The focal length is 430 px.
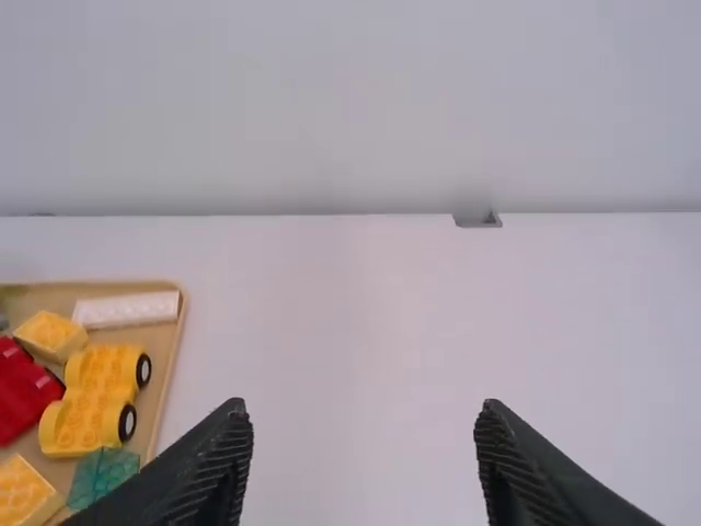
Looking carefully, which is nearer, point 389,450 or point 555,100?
point 389,450

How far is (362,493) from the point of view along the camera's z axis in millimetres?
328

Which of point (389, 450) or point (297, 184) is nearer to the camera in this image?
point (389, 450)

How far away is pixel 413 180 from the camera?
58.2 cm

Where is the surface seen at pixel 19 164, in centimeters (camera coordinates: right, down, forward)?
(-40.7, -12.2, 50.5)

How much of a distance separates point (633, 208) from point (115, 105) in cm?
73.4

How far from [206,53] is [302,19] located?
0.11 m

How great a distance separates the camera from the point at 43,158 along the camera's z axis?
504 millimetres

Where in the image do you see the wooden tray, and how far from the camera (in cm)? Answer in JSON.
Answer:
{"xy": [162, 352], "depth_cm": 40.1}

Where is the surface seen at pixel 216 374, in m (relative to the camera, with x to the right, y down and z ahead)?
(-0.132, 0.098, 0.392)

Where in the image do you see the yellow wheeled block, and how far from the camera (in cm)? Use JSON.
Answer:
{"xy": [105, 385], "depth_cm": 34.8}

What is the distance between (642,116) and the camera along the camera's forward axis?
0.56 metres

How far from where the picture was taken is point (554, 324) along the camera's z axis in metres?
0.47

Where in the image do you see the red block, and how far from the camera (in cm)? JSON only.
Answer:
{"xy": [25, 387], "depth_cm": 34.0}

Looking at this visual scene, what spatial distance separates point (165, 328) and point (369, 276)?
0.729 feet

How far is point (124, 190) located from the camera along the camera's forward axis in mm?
544

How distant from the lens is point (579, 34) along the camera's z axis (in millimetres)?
478

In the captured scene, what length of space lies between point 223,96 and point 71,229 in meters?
0.25

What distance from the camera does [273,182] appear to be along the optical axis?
0.56 metres

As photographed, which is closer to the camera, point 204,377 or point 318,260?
point 204,377
